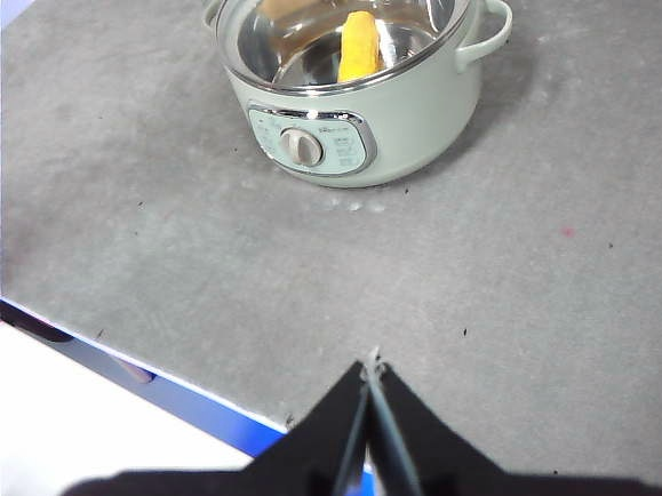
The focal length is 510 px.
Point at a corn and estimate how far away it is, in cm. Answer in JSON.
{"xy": [357, 47], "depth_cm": 52.0}
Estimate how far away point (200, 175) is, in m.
0.58
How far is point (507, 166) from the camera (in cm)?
51.0
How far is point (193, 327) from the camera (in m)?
0.48
